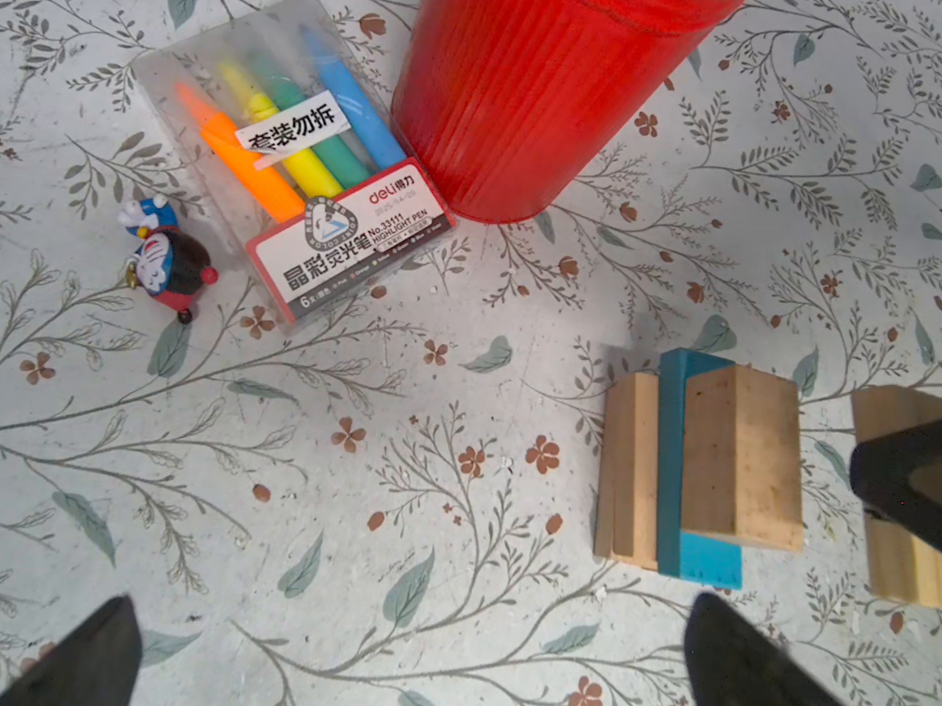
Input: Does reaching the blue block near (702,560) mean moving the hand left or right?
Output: Right
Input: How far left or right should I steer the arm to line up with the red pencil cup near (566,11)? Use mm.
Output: Right 50 mm
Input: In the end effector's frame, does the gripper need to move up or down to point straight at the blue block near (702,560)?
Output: Down
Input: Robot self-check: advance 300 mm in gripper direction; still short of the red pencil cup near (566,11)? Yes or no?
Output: No
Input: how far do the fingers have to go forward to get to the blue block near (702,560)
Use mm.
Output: Approx. 92 mm
